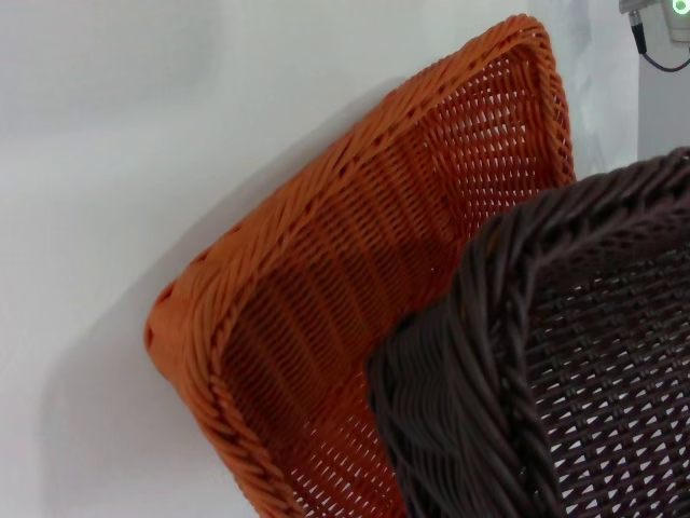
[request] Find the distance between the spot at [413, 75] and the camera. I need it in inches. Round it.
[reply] Depth: 17 inches.
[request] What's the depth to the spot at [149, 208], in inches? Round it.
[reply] That's 12 inches.
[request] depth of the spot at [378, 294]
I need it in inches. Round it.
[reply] 16 inches, roughly.
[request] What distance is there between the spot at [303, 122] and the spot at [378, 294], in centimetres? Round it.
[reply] Close to 12 centimetres.
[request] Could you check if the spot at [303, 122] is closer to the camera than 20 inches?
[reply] yes
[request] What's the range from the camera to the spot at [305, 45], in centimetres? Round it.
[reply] 36 centimetres from the camera.
